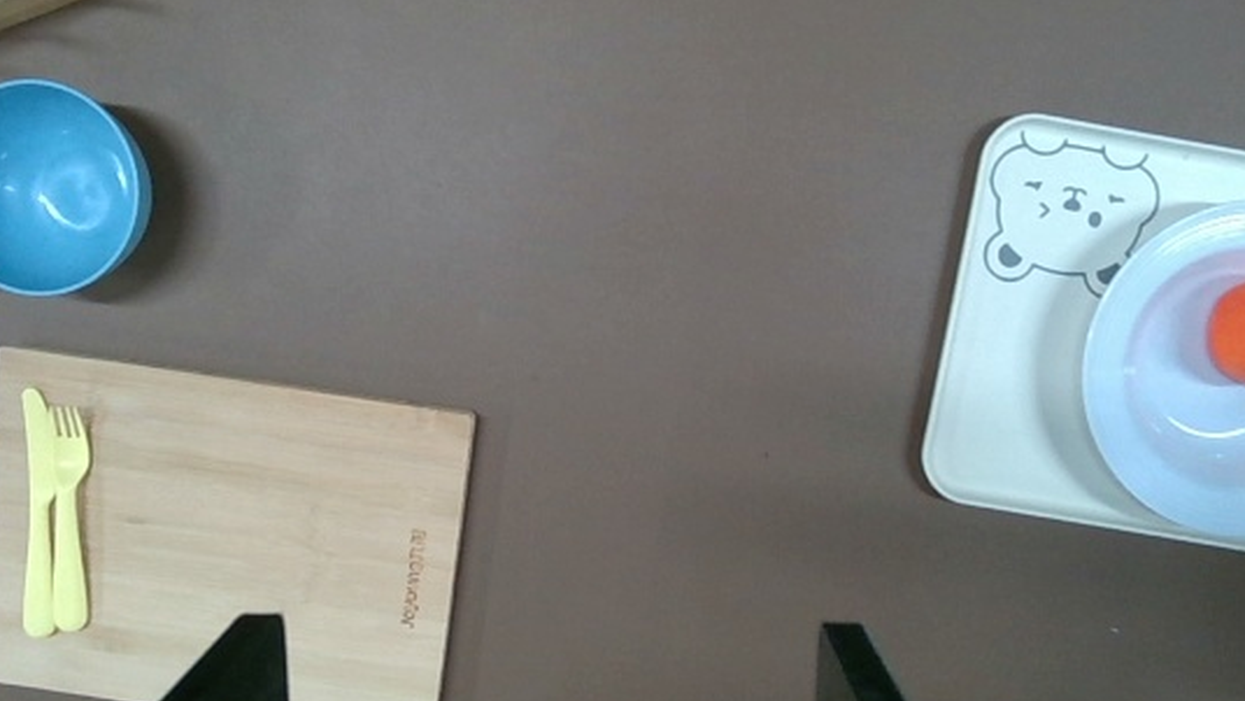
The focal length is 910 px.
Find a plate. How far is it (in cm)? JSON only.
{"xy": [1220, 455], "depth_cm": 61.0}
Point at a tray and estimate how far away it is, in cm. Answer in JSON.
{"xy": [1008, 443], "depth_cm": 61.4}
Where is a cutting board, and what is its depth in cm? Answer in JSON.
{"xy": [238, 497], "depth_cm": 61.6}
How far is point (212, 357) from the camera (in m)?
0.621
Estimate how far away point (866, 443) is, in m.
0.620
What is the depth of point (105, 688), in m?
0.629
